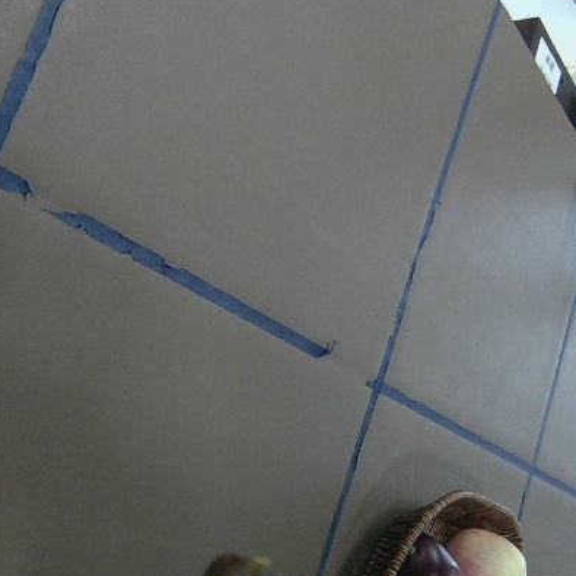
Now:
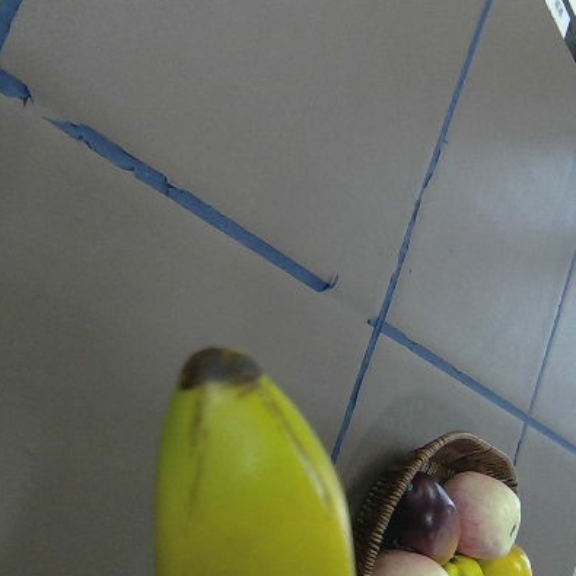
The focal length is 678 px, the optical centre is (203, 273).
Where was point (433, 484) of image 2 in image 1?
[436, 546]
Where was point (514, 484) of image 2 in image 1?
[519, 540]
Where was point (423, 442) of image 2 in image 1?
[425, 502]
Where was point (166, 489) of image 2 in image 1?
out of view
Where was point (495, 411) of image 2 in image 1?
[498, 465]
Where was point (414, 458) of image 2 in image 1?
[416, 520]
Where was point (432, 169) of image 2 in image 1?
[427, 231]
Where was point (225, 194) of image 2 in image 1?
[221, 270]
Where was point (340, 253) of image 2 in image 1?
[337, 318]
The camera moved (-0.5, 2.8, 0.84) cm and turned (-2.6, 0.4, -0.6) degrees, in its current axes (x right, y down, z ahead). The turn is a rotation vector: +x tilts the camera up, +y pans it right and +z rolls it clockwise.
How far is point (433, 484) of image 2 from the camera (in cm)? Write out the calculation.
Match in image 1: (436, 546)
Lens distortion: small
With the camera's turn undone = (436, 546) rotated by (2.6, -0.4, 0.6) degrees = (424, 513)
Disparity in y = 513 - 484 = 29 px
Pixels from centre = 513 - 273 = 240 px
Depth = (focal length * move down - pixels from centre * move ahead) / disparity = (678 * 2.8 - 240 * 0.84) / 29 = (1898.4 - 201.6) / 29 = 1696.8 / 29 = 58.5 cm
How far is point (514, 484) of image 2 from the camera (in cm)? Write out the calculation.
Match in image 1: (519, 540)
Lens distortion: small
With the camera's turn undone = (519, 540) rotated by (2.6, -0.4, 0.6) degrees = (505, 507)
Disparity in y = 507 - 484 = 23 px
Pixels from centre = 507 - 273 = 234 px
Depth = (focal length * move down - pixels from centre * move ahead) / disparity = (678 * 2.8 - 234 * 0.84) / 23 = (1898.4 - 196.56) / 23 = 1701.84 / 23 = 74.0 cm
